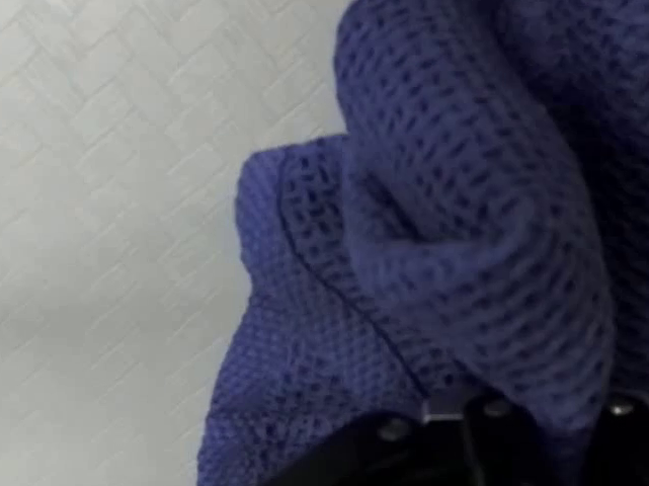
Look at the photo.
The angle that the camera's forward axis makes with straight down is 17°.
